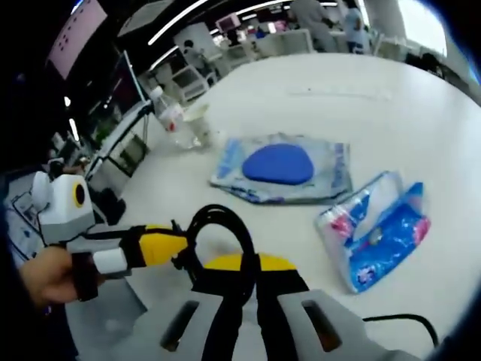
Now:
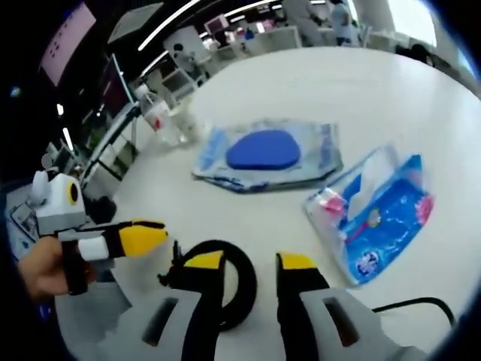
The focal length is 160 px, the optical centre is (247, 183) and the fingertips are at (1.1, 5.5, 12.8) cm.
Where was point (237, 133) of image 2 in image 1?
[254, 144]
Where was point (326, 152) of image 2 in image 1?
[339, 172]
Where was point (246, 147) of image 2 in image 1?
[263, 160]
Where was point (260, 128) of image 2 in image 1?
[276, 142]
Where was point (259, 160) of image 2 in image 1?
[275, 174]
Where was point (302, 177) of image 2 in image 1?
[315, 194]
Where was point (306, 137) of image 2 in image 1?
[320, 154]
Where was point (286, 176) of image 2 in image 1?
[300, 192]
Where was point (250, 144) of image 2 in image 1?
[266, 156]
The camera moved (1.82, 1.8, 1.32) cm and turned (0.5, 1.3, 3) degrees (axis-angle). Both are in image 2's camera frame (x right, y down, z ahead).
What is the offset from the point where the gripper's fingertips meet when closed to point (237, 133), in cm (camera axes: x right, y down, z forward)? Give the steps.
Match in image 1: (254, 144)
Lens distortion: too large to triangulate
Depth: about 26.9 cm
Right of the camera: about -1.7 cm
Down from the camera: about -8.8 cm
From the fingertips = (right, down, depth) - fingertips = (-1.7, -8.8, 26.9) - (1.1, 5.5, 12.8) = (-2.8, -14.3, 14.1) cm
Would closing now pinch that exact spot? no
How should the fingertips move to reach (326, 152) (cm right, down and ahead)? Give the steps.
Match in image 1: (339, 172)
Lens distortion: too large to triangulate
Depth: about 16.6 cm
Right of the camera: about 9.2 cm
Down from the camera: about -3.6 cm
From the fingertips = (right, down, depth) - fingertips = (9.2, -3.6, 16.6) - (1.1, 5.5, 12.8) = (8.1, -9.1, 3.8) cm
Would closing now pinch that exact spot? no
